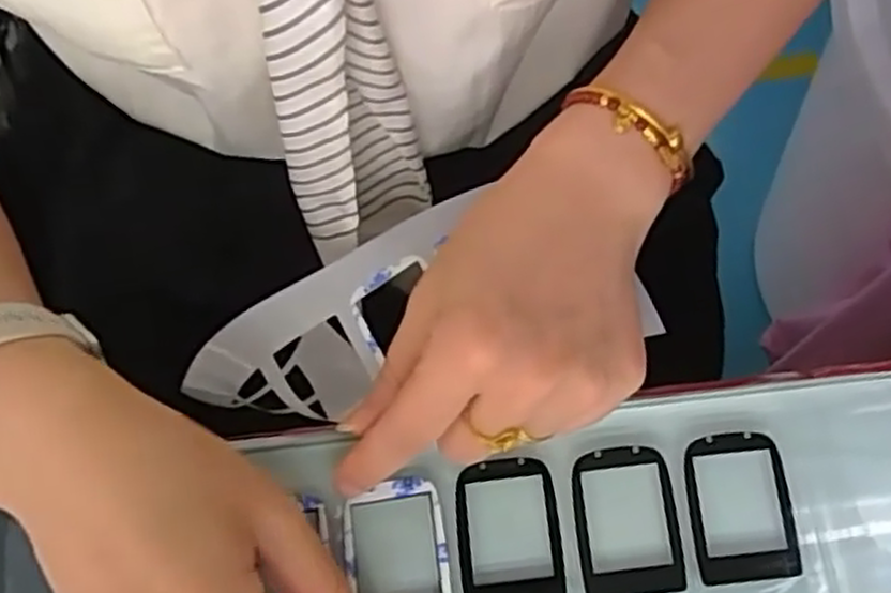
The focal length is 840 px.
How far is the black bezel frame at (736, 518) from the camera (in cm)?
29.9
